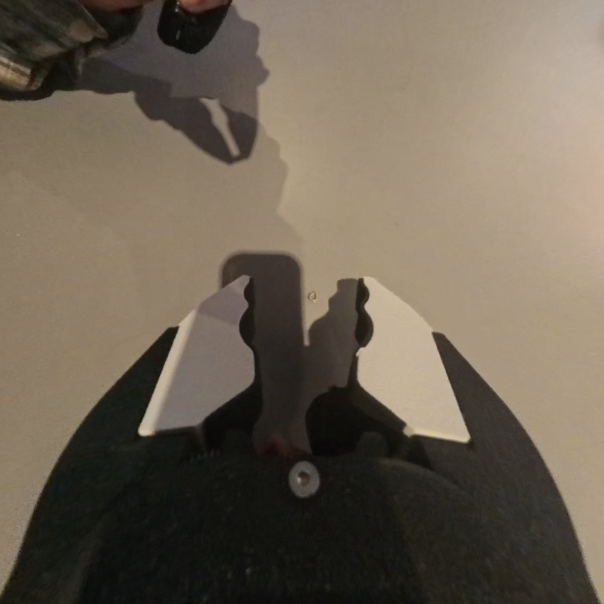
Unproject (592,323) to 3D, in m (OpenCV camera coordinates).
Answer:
(0.177, 0.013, 0.157)

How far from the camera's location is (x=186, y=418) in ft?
0.210

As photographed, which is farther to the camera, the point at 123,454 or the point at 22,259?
the point at 22,259

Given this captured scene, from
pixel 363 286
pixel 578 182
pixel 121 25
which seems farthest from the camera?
pixel 578 182

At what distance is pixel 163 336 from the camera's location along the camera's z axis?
0.288ft

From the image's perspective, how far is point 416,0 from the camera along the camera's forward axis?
8.11 inches

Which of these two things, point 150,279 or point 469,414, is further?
point 150,279

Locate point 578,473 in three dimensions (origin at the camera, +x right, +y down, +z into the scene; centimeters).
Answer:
(15.0, 9.2, 14.1)

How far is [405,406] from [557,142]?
240 mm

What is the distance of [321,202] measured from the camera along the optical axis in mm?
170

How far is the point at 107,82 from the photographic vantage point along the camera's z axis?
185mm

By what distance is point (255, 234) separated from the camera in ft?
0.542

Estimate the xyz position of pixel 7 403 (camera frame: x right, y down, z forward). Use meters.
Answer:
(-0.157, 0.054, 0.143)

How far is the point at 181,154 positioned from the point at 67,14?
74 millimetres

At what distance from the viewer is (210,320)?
9.5 cm

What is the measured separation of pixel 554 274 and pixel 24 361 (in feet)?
1.039

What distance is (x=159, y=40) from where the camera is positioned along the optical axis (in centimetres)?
19.2

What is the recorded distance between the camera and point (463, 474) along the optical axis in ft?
0.177

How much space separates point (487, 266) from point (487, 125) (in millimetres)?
108

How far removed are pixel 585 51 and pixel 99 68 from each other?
36.7cm

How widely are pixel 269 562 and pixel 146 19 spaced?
31.3cm

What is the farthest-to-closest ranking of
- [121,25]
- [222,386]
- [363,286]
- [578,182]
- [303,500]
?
1. [578,182]
2. [121,25]
3. [363,286]
4. [222,386]
5. [303,500]
